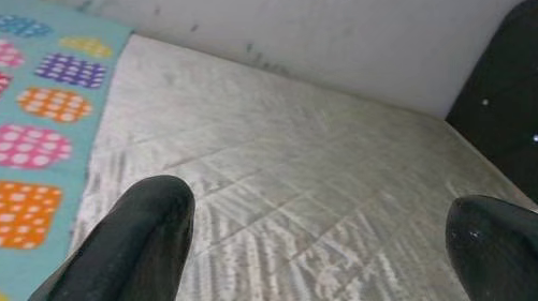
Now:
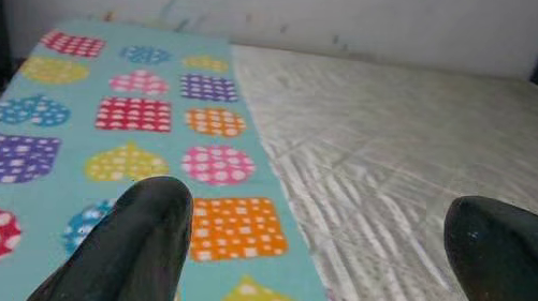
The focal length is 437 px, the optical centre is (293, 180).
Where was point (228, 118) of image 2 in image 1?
[73, 103]
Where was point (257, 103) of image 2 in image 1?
[120, 93]
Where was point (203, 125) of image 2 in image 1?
[37, 105]
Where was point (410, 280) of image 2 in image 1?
hidden
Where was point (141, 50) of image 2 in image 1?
[18, 21]
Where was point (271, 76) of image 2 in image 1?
[157, 71]
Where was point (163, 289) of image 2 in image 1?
on the gripper
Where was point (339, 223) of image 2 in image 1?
hidden
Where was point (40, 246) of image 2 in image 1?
out of view
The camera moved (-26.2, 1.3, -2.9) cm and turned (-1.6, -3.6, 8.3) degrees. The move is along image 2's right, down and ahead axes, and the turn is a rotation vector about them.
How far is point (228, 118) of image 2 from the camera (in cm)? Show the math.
In image 1: (73, 103)
Lens distortion: small
Without the rotation = (73, 103) rotated by (1.6, 3.6, -8.3) degrees = (96, 123)
Shift in x = 96 − 228 = -132 px
Pixels from centre = 96 − 293 = -197 px
Depth = (focal length × move right − pixels from centre × move ahead) ÷ shift = (437 × (-26.2) − (-197) × (-2.9)) ÷ (-132) = (-11449.4 − 571.3) ÷ (-132) = -12020.7 ÷ (-132) = 91.1 cm
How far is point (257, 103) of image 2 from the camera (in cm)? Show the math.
In image 1: (120, 93)
Lens distortion: small
Without the rotation = (120, 93) rotated by (1.6, 3.6, -8.3) degrees = (139, 106)
Shift in x = 139 − 257 = -118 px
Pixels from centre = 139 − 293 = -154 px
Depth = (focal length × move right − pixels from centre × move ahead) ÷ shift = (437 × (-26.2) − (-154) × (-2.9)) ÷ (-118) = (-11449.4 − 446.6) ÷ (-118) = -11896 ÷ (-118) = 100.8 cm
